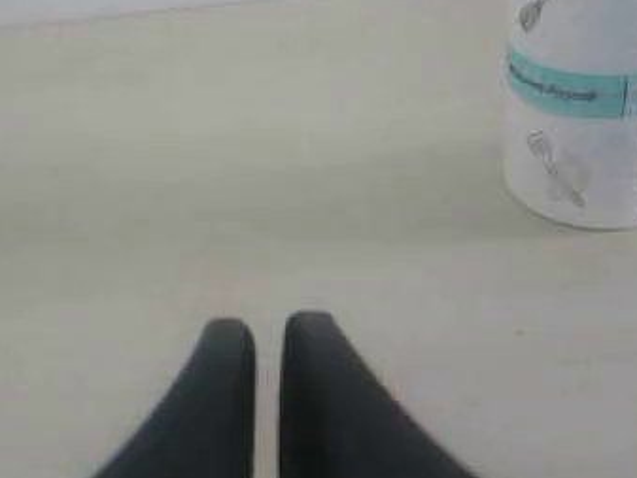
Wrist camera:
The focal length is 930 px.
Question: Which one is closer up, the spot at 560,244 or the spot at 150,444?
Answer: Looks like the spot at 150,444.

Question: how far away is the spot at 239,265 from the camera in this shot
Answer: Close to 0.416 meters.

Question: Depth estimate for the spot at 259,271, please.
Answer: It's 0.413 meters away.

